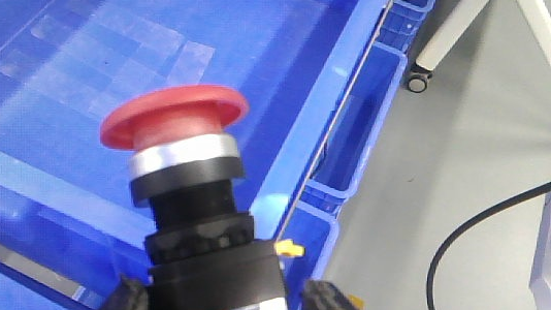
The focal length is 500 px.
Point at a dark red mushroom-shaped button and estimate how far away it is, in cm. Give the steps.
Location: (173, 114)
Opposite edges: (100, 131), (246, 99)
Apparent size = √((246 − 100)² + (131 − 99)²) = 149 px
Real size ≈ 3.7 cm
Depth = focal length × real size / apparent size = 500 × 3.7 / 149 = 12.4 cm
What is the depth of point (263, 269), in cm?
11.6
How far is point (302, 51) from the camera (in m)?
0.52
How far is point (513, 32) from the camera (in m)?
1.58
